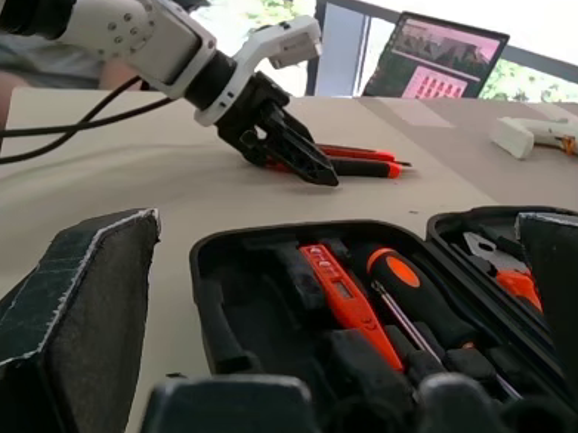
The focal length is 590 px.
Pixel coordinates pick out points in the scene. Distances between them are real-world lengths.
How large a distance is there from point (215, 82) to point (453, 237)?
0.676ft

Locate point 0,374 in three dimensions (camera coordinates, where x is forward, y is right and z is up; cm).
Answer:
(5.7, -2.8, -1.5)

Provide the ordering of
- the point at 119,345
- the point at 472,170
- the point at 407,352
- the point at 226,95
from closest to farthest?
the point at 119,345 < the point at 407,352 < the point at 226,95 < the point at 472,170

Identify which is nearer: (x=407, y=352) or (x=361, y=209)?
(x=407, y=352)

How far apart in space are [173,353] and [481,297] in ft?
0.514

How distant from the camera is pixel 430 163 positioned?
56.3cm

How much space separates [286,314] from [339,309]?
0.029 metres

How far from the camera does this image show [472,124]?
703 mm

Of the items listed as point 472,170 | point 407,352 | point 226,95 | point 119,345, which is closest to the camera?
point 119,345

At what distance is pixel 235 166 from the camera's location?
491mm

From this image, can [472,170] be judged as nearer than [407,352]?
No

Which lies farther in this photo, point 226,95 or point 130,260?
point 226,95

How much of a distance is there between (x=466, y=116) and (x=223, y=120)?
1.299 feet

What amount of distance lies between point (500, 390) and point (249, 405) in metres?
0.229

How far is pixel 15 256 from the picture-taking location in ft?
1.088

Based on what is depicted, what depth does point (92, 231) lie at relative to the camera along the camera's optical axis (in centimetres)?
7.9

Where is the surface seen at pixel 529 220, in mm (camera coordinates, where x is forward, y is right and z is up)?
(100, 42, -1)

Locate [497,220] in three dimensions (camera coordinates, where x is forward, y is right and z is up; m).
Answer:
(0.396, 0.143, -0.003)

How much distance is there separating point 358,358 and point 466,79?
0.865 meters

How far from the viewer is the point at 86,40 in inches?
14.82

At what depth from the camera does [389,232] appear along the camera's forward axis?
361 millimetres

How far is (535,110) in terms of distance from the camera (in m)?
0.793

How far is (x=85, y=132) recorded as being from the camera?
0.513m
